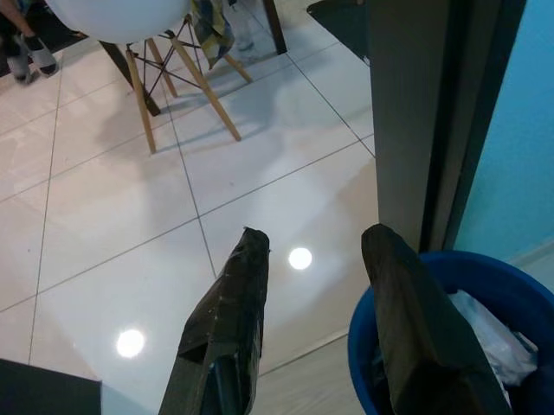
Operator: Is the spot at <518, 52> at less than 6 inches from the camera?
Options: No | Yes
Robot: No
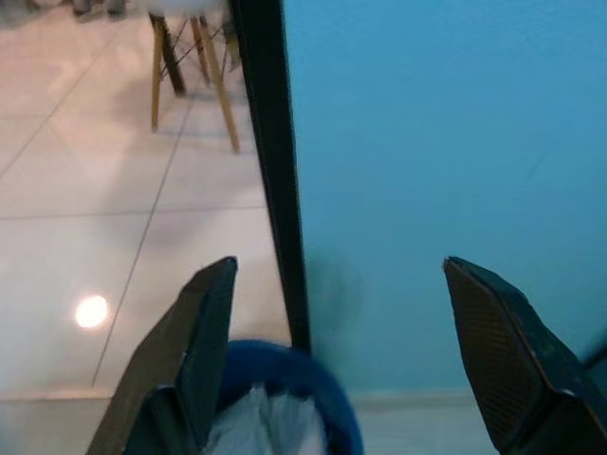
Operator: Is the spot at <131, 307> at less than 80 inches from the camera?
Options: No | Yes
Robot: Yes
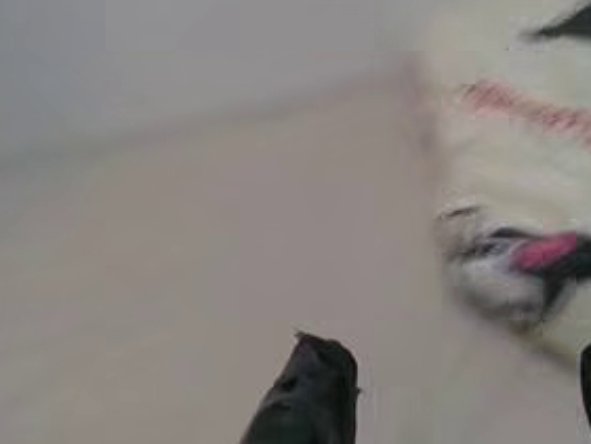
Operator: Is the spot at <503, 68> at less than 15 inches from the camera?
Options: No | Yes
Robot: No
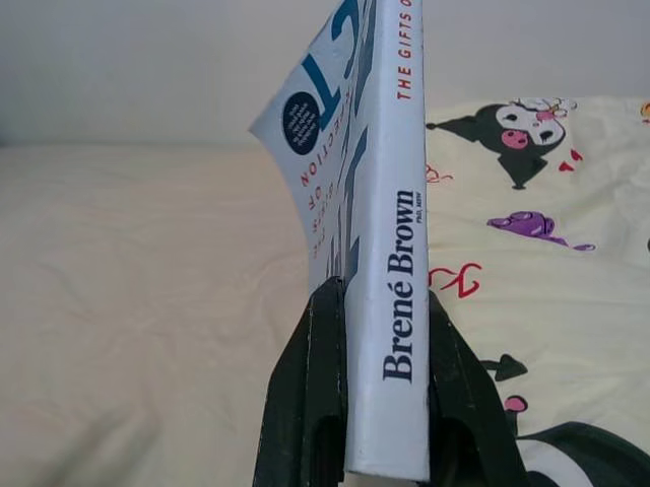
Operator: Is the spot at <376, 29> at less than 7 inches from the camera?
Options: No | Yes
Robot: Yes
